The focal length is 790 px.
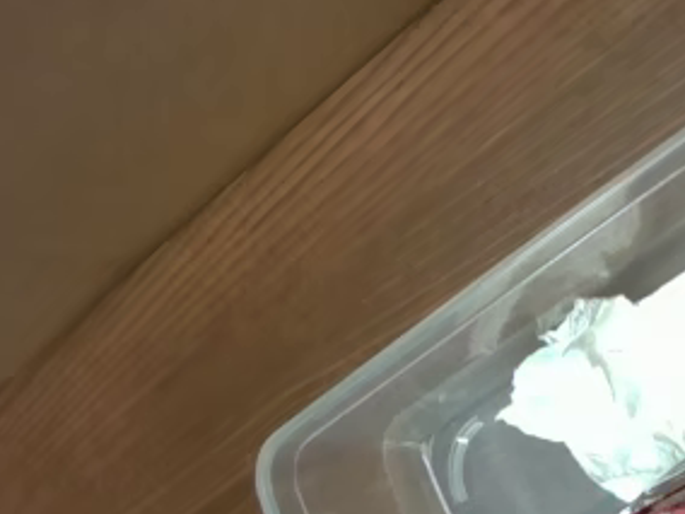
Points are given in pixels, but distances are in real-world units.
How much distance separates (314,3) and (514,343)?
18.4 centimetres

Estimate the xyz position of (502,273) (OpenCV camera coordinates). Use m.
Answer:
(0.056, 0.006, 0.265)

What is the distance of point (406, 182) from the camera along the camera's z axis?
0.407m

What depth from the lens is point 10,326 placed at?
0.541m

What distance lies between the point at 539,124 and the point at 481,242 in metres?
0.062

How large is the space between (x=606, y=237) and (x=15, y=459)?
485 mm

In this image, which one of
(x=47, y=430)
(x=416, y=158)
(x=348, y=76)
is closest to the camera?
(x=416, y=158)

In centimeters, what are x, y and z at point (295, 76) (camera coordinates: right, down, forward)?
(-2.2, -9.3, 42.1)

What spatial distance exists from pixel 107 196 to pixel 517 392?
0.257m

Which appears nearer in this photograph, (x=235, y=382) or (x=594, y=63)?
(x=594, y=63)

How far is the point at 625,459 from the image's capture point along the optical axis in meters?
0.286

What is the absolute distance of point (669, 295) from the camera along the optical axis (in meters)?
0.281

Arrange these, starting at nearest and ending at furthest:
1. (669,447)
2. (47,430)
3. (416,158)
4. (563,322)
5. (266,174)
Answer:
(669,447)
(563,322)
(416,158)
(266,174)
(47,430)

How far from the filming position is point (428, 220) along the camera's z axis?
397 mm

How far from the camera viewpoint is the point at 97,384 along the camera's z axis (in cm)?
54.3

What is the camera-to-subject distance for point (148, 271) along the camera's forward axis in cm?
52.5

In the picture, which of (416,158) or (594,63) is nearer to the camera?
(594,63)

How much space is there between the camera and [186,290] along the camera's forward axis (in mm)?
500

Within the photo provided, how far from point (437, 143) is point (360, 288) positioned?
0.281ft

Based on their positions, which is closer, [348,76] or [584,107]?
[584,107]

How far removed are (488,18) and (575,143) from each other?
83 millimetres

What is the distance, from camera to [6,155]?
1.319 ft

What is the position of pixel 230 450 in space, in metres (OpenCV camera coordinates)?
(-0.063, 0.112, 0.462)
